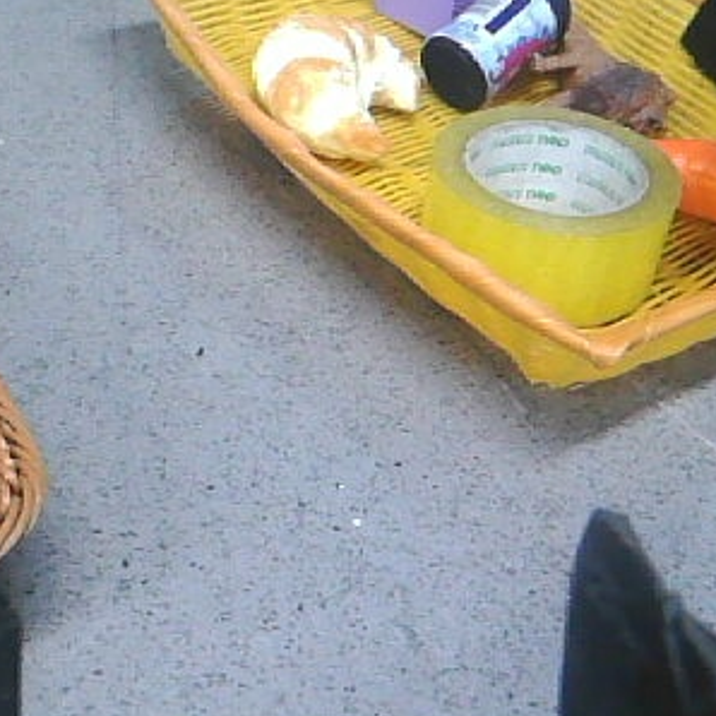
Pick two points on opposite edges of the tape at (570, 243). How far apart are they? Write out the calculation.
Physical size: about 10.2 cm
Edge pixels: (434, 170), (662, 246)
Apparent size = sqrt((662 - 434)^2 + (246 - 170)^2) = 240 px
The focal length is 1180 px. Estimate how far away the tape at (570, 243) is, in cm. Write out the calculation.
Distance = focal length * physical size / apparent size = 1180 * 10.2 / 240 = 50.1 cm
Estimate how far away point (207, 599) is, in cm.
39.4
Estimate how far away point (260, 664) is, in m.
0.378
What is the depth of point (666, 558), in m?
0.430
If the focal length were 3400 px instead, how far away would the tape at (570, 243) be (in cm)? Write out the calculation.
Distance = focal length * physical size / apparent size = 3400 * 10.2 / 240 = 144.5 cm
